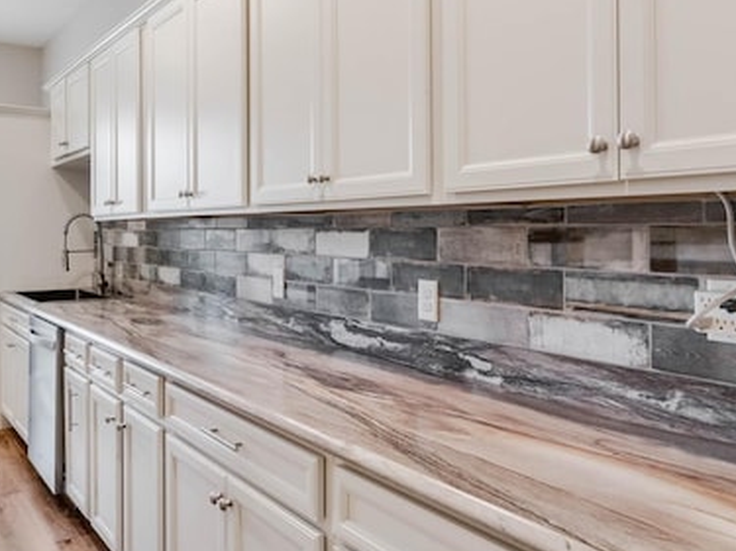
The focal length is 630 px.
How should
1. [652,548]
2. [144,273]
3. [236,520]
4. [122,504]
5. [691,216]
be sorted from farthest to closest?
1. [144,273]
2. [122,504]
3. [236,520]
4. [691,216]
5. [652,548]

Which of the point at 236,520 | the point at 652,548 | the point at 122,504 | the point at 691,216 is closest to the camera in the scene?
the point at 652,548

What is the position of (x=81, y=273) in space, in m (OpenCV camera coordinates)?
(-2.05, -0.01, 4.29)

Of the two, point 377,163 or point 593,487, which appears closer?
point 593,487

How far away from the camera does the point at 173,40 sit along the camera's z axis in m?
2.51

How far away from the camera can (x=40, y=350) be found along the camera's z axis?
3.04 m

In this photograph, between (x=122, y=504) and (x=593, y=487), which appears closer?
(x=593, y=487)

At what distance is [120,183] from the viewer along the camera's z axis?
307 cm

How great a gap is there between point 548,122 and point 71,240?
12.7 ft

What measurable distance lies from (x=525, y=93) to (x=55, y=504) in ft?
9.40

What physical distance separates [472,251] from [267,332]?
1089mm

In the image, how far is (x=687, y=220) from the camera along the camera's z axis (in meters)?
1.34

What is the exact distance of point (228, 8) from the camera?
2134 millimetres

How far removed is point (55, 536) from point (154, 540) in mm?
978

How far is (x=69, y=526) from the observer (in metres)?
2.75

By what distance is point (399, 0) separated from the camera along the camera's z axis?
1.51m

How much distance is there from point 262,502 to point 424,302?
72 cm

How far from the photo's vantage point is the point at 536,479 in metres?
1.10

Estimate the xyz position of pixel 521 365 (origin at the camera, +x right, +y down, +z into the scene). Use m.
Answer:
(0.37, 0.22, 1.63)

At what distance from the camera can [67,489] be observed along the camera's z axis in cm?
280

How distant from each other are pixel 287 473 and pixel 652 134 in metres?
0.99

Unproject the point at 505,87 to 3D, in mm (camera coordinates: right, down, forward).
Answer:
(272, -385, 1310)

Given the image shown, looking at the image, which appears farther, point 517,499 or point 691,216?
point 691,216
